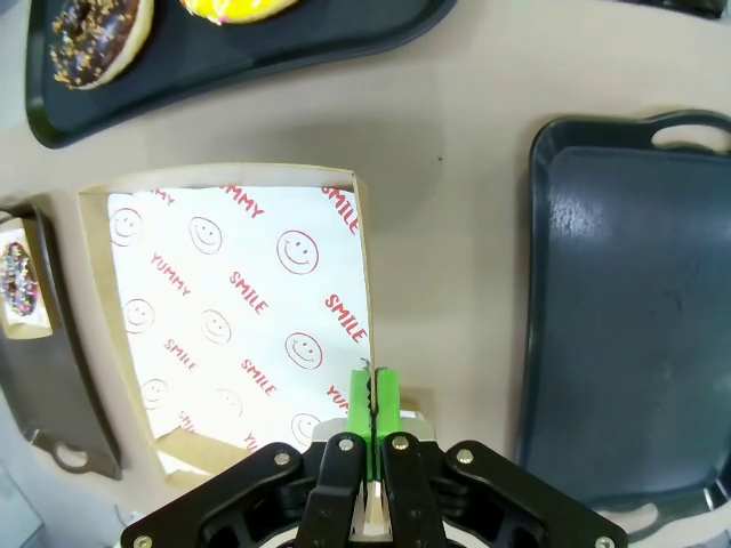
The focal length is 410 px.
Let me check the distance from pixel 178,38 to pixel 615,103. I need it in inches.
about 14.2 in
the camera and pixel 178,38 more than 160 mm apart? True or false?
true
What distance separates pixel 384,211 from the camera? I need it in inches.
about 12.2 in
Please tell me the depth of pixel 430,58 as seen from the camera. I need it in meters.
about 0.268 m
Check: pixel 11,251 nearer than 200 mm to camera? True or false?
false
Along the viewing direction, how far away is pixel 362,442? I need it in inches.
about 4.1 in
